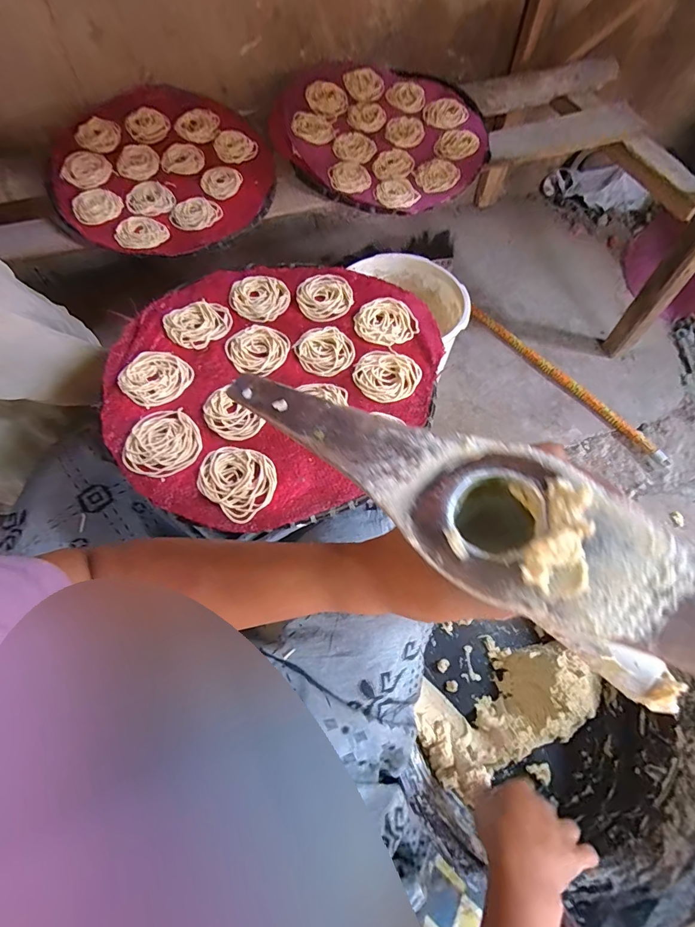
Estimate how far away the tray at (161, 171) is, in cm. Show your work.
Edge pixels: (48, 170), (275, 170)
True size ≈ 37.4 cm
Size in pixels = 275 - 48 = 227 px
Focal length ≈ 420 px
Distance from the camera = focal length * true size / size in pixels = 420 * 37.4 / 227 = 69.2 cm
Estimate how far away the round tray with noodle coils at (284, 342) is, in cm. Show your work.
Edge pixels: (102, 401), (434, 401)
True size ≈ 35.8 cm
Size in pixels = 434 - 102 = 332 px
Distance from the camera = focal length * true size / size in pixels = 420 * 35.8 / 332 = 45.3 cm
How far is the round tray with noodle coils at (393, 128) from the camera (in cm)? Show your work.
Edge pixels: (269, 121), (489, 159)
True size ≈ 40.4 cm
Size in pixels = sqrt((489 - 269)^2 + (159 - 121)^2) = 223 px
Distance from the camera = focal length * true size / size in pixels = 420 * 40.4 / 223 = 76.1 cm
